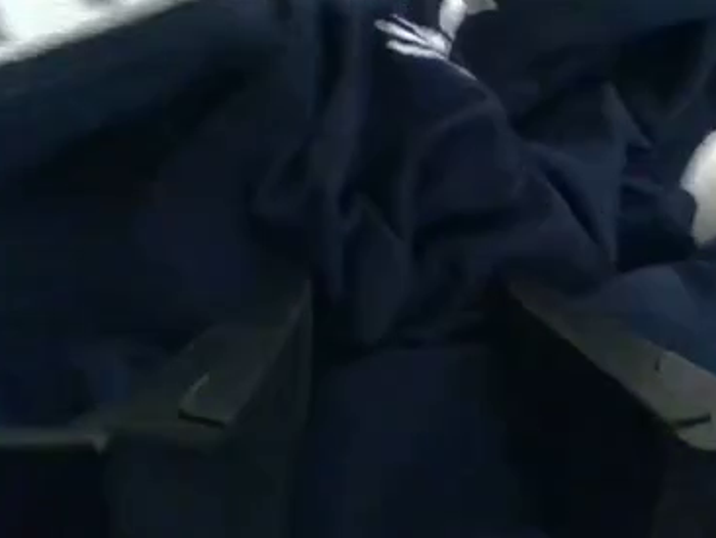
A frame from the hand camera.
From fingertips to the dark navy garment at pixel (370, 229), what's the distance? About 19 mm
